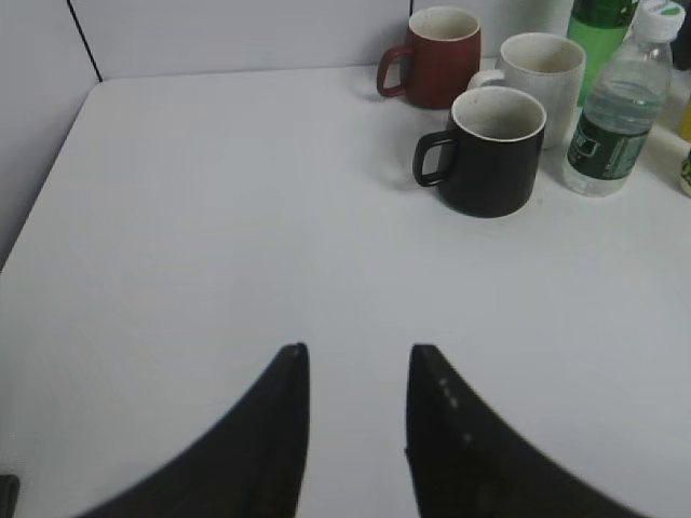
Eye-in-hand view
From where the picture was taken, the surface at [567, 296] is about 0.424 metres away.
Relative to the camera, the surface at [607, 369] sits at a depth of 0.379 metres.
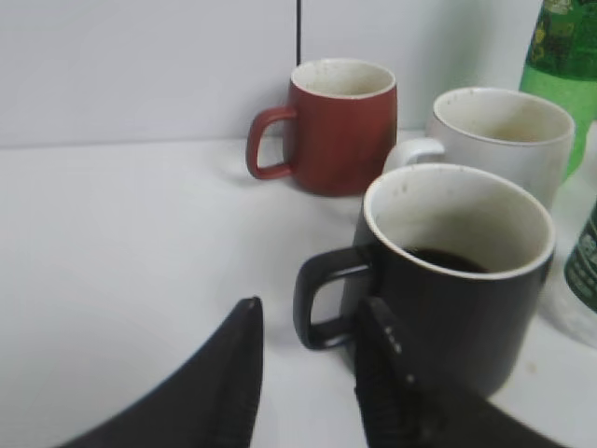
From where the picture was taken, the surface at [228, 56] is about 0.392 metres away.
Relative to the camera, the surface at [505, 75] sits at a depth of 0.434 metres.
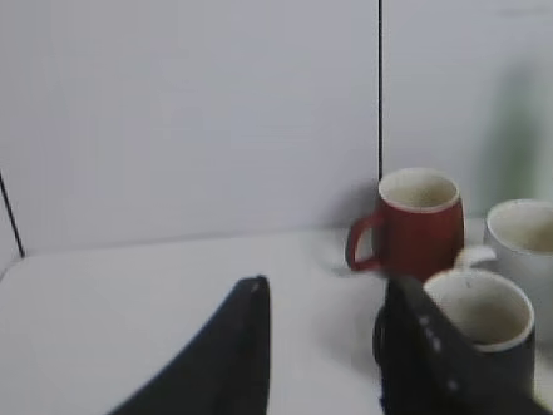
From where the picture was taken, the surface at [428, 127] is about 0.638 metres away.
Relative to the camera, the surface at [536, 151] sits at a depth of 0.656 metres.
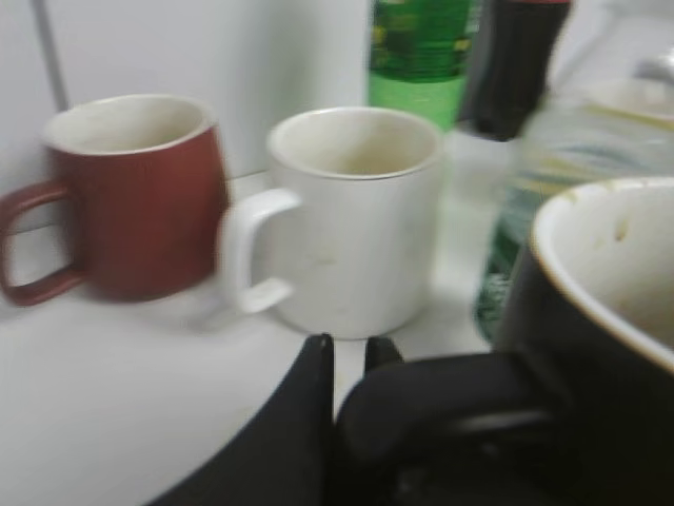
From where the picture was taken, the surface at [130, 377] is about 0.228 metres away.
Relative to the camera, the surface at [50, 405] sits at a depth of 0.215 metres.
